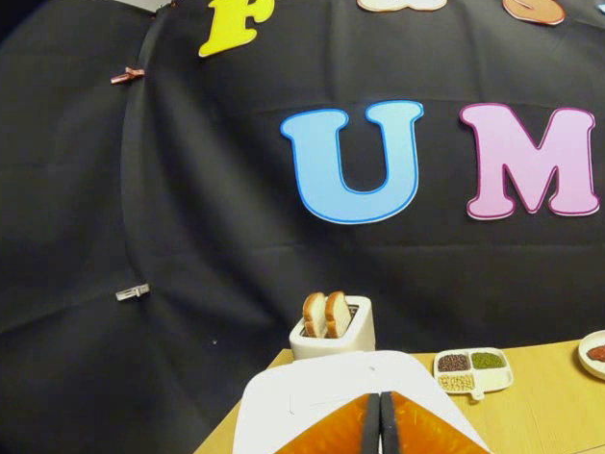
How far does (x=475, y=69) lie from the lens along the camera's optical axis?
55.7 cm

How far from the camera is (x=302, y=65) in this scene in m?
0.69

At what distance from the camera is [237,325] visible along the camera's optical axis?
0.84m

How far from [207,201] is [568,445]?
0.99 metres

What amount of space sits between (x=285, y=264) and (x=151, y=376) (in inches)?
22.52

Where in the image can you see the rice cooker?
(333, 391)

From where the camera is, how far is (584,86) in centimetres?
45.3

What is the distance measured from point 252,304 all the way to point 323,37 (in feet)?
2.74

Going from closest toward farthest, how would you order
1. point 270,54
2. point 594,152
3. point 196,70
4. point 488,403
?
point 488,403
point 594,152
point 270,54
point 196,70

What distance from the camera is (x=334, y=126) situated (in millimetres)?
694

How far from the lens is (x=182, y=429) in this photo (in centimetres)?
73.7

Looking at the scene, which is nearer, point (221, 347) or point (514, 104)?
point (514, 104)

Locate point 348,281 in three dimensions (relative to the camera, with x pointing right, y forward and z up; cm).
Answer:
(11.1, 73.5, -15.1)

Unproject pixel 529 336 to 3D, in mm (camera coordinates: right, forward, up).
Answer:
(583, 594, -322)

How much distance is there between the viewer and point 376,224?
69.7 centimetres

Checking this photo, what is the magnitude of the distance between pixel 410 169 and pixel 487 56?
39.9cm

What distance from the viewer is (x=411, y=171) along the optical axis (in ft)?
2.14

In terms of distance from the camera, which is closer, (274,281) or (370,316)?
(370,316)
